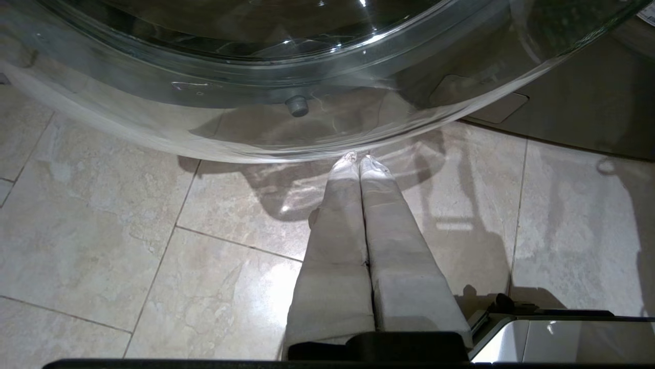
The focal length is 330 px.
[request] From the camera's point of view, is the spot at <496, 327> or the spot at <179, 261> farther away?
[reply] The spot at <179, 261>
[request] From the camera, how far is the spot at <548, 226>?
[reply] About 0.693 m
[request] Work out how far the spot at <585, 295> is from the camera's viewpoint.
[reply] About 0.655 m
[request] camera to the spot at <538, 215> distance pls
[reply] About 0.699 m
